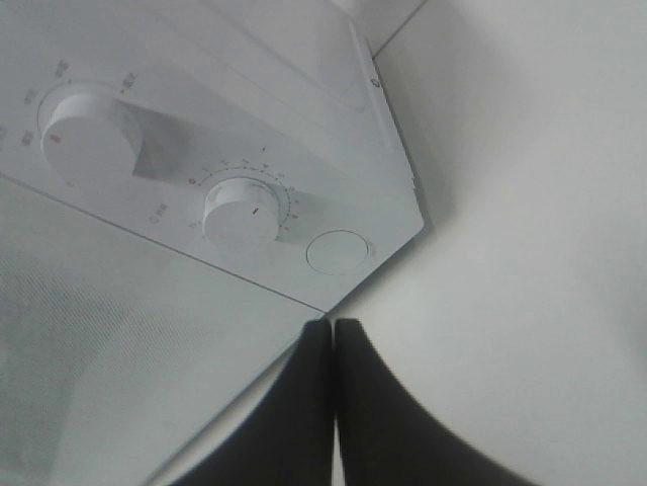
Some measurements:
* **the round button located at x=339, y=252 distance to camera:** 29 centimeters.
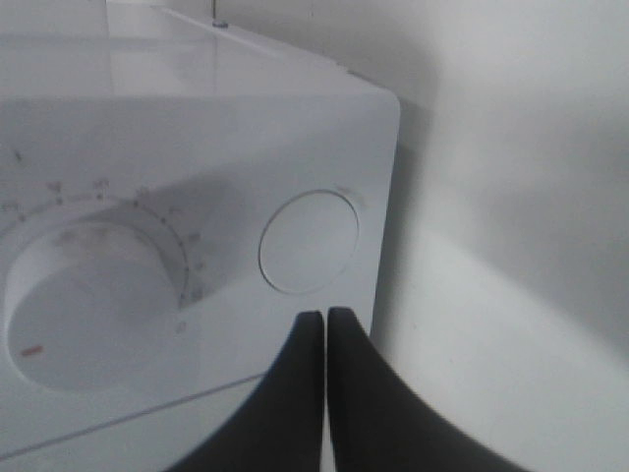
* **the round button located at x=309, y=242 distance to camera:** 15 centimeters.
